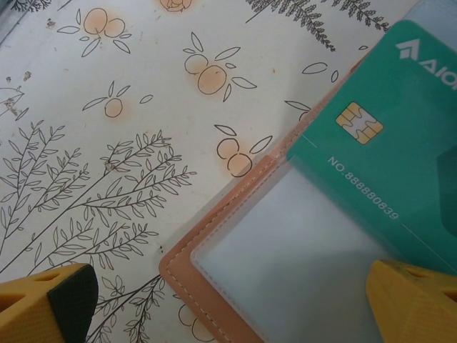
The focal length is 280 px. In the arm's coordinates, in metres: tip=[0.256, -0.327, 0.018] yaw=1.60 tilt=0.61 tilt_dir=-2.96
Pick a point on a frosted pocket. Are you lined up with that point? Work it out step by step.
Frosted pocket: at (300, 257)
Going straight down, the gripper lands at: (232, 274)
Gap right in the picture ≈ 0.023 m
Gap up in the picture ≈ 0.005 m
Picture right, in the arm's axes = (cos(yaw), sin(yaw)) = (cos(1.60), sin(1.60)) = (-0.029, 1.000)
Picture up, in the arm's axes = (-sin(yaw), cos(yaw)) = (-1.000, -0.029)
Move = gap right * picture right + gap up * picture up = 0.023 * (-0.029, 1.000) + 0.005 * (-1.000, -0.029) = (-0.006, 0.023) m
Goal = tip + move = (0.256, -0.327) + (-0.006, 0.023) = (0.250, -0.304) m
Length of the move = sqrt((-0.006)^2 + 0.023^2) = 0.024 m
Lined up (within 0.02 m)? 0.024 >= 0.02, so no
